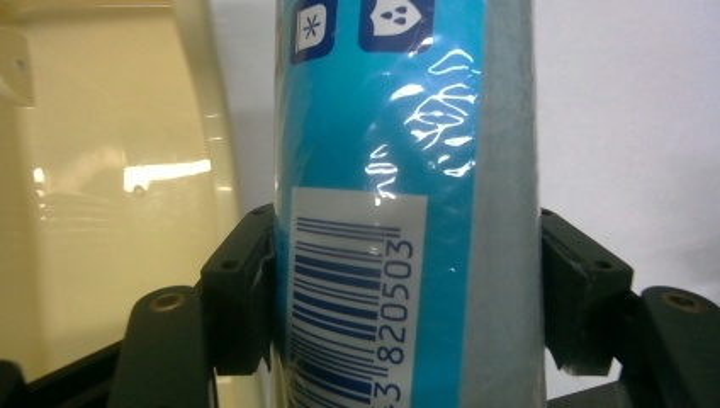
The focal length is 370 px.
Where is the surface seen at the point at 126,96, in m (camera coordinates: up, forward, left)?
(0.081, 0.274, 0.175)

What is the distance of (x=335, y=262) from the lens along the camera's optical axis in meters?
0.064

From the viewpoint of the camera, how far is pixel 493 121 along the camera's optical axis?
63 mm

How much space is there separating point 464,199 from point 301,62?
3.9 cm

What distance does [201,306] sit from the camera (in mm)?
64

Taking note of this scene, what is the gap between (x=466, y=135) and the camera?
6.2 centimetres

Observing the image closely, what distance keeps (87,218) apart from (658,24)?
0.563 m

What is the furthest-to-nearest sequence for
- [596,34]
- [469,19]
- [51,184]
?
1. [596,34]
2. [51,184]
3. [469,19]

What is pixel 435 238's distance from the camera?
6.1 centimetres

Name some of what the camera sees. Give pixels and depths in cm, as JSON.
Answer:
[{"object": "barcode label", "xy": [386, 211], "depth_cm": 6.2}]

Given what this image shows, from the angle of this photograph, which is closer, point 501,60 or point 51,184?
point 501,60

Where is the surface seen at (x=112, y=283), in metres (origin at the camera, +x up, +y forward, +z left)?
(-0.058, 0.270, 0.183)

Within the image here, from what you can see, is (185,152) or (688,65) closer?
(185,152)

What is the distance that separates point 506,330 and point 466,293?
0.011m

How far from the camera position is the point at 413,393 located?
61mm

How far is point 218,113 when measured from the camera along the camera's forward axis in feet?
0.938

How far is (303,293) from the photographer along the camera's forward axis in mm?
68

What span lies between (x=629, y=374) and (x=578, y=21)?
405 millimetres
